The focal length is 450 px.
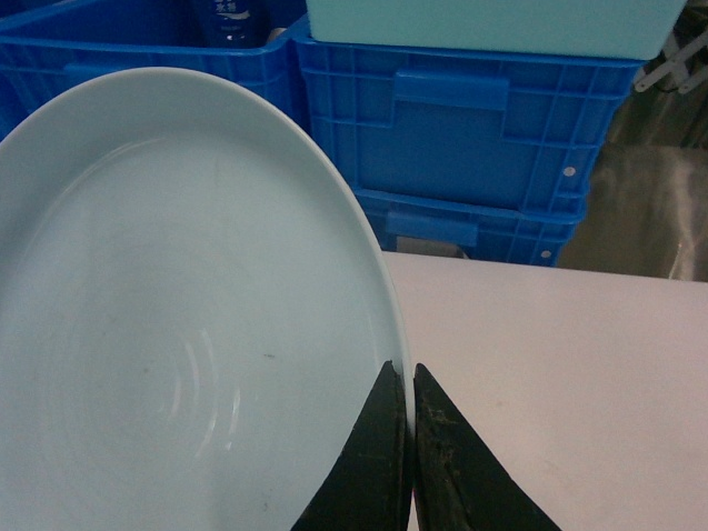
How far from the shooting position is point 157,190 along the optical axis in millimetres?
135

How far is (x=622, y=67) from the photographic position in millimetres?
369

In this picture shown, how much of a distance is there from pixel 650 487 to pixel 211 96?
1.249ft

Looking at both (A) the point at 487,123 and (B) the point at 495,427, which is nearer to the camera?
(B) the point at 495,427

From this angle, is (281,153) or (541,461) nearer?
(281,153)

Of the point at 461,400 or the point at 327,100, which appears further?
the point at 327,100

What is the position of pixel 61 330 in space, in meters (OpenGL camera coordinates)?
(-0.093, -0.021, -0.142)

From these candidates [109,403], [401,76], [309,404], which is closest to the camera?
[309,404]

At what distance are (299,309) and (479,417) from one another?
0.961 ft

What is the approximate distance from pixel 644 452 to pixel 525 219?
0.799ft

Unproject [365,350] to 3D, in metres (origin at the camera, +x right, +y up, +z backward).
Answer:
(0.003, -0.020, -0.103)

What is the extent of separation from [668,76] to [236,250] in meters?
1.332

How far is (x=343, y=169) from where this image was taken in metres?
0.505

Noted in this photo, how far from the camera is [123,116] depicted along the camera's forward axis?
12.8 cm

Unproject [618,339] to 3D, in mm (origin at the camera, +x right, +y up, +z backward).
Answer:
(251, -70, -415)

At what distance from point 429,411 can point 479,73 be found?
38.7 centimetres

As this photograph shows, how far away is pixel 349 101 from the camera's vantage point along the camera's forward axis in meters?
0.450

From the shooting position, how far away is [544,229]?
1.585ft

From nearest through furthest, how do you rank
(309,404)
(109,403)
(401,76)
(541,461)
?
(309,404)
(109,403)
(541,461)
(401,76)

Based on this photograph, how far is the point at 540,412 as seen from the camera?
1.184ft

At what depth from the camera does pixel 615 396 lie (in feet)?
1.220

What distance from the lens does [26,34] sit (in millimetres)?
510

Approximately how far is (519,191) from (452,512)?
45.0cm
